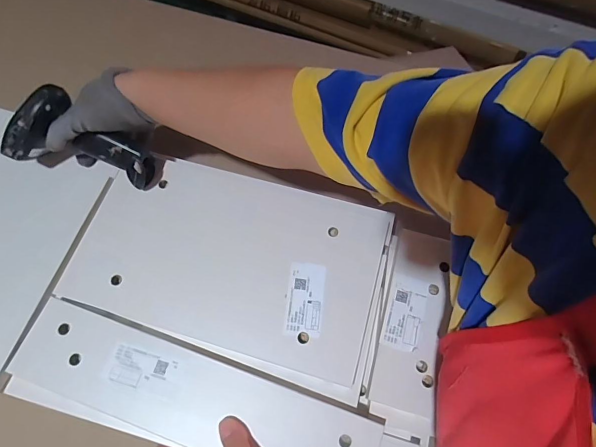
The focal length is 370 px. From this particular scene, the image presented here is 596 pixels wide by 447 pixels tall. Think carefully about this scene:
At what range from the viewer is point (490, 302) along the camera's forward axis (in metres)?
0.24

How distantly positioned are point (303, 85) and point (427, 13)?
1499 mm

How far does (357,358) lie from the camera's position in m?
0.41

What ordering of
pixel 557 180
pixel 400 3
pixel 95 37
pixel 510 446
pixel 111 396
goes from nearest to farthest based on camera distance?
pixel 557 180
pixel 510 446
pixel 111 396
pixel 95 37
pixel 400 3

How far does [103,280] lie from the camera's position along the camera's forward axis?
16.46 inches

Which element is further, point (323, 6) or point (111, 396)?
point (323, 6)

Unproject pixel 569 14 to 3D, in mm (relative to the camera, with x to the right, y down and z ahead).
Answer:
(987, -759, 1325)

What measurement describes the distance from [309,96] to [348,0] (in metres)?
1.50

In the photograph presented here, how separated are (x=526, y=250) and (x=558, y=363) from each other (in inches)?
2.37

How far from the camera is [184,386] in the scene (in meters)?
0.38

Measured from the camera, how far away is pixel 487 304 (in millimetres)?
249

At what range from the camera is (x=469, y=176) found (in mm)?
222

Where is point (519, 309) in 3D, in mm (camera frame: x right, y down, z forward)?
(131, 51, 219)

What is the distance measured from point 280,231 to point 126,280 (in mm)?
178

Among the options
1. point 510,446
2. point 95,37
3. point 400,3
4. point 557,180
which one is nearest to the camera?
point 557,180

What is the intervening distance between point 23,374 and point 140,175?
23.2 centimetres

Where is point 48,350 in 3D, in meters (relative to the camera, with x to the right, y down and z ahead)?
(-0.256, 0.130, 0.394)

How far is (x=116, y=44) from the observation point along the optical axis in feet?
2.81

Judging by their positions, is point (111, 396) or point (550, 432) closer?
point (550, 432)

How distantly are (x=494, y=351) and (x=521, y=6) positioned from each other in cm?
160.8

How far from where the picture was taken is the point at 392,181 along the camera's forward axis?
274 mm

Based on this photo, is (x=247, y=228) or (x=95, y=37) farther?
(x=95, y=37)

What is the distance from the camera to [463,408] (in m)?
0.26
